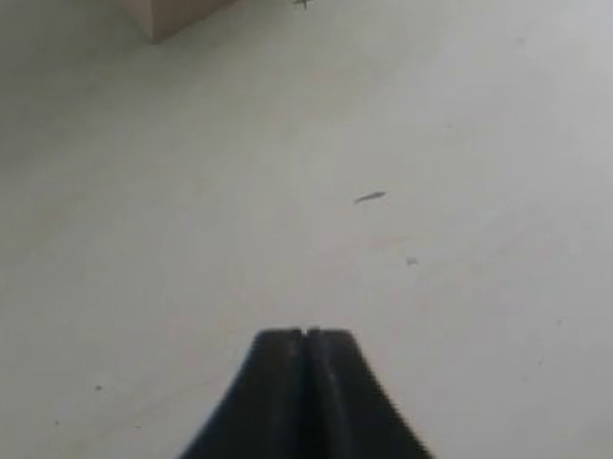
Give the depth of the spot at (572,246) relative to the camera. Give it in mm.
About 356 mm from the camera.
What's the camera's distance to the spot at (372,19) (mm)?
The spot at (372,19) sits about 393 mm away.
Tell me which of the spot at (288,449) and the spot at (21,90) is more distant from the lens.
Looks like the spot at (21,90).
